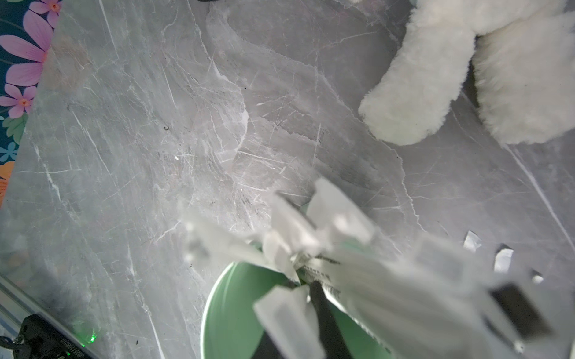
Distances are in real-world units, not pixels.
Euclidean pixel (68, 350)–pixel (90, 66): 41 centimeters
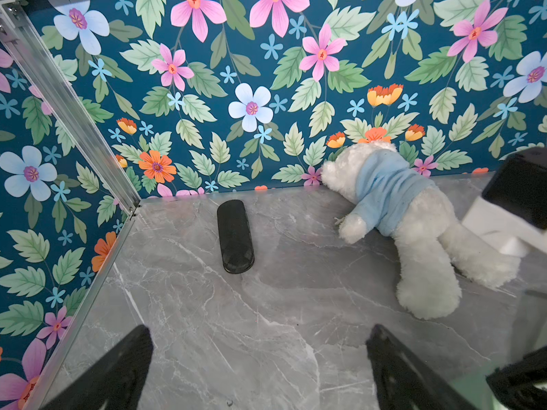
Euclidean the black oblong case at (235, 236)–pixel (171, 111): 26 centimeters
